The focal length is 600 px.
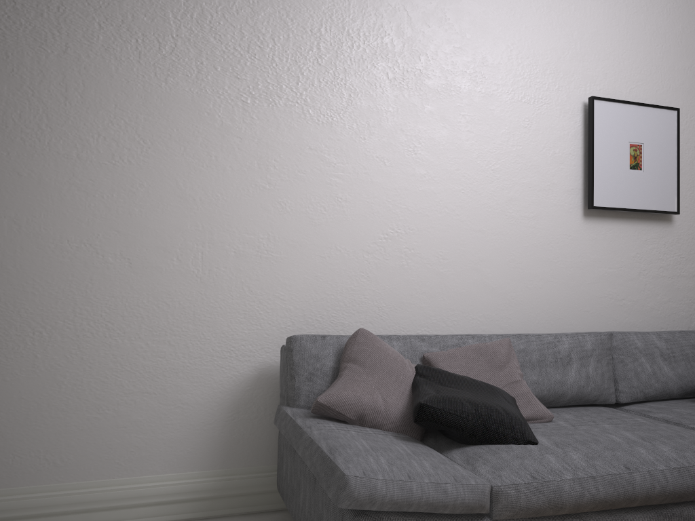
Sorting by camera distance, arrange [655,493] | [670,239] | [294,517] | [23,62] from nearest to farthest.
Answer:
[655,493] → [294,517] → [23,62] → [670,239]

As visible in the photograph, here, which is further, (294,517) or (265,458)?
(265,458)

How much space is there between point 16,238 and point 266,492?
140 cm

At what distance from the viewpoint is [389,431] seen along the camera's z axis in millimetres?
2015

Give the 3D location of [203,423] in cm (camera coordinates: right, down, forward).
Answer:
(-68, 66, 246)

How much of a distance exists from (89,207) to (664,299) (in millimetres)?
2870

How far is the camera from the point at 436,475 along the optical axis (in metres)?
1.58

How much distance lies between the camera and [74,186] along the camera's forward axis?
2.32 meters

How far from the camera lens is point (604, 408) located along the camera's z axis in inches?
104

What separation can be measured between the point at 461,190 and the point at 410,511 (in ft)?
5.52

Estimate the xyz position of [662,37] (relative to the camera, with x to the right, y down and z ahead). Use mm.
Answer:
(1597, -1227, 3299)

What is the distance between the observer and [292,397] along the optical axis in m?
2.24

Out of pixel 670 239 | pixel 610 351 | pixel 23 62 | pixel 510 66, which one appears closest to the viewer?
pixel 23 62

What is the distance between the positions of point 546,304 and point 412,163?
3.22 ft

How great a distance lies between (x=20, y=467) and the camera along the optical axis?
88.2 inches

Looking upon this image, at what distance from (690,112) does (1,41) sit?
3351mm

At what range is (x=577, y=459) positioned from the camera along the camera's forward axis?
1781 millimetres

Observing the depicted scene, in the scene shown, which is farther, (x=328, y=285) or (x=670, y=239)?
(x=670, y=239)

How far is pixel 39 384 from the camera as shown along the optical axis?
2266 millimetres

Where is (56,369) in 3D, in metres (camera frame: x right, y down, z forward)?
(-1.20, 0.41, 2.29)

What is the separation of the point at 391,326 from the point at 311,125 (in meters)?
0.97

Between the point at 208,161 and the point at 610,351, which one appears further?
the point at 610,351

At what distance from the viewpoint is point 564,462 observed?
1.76 meters
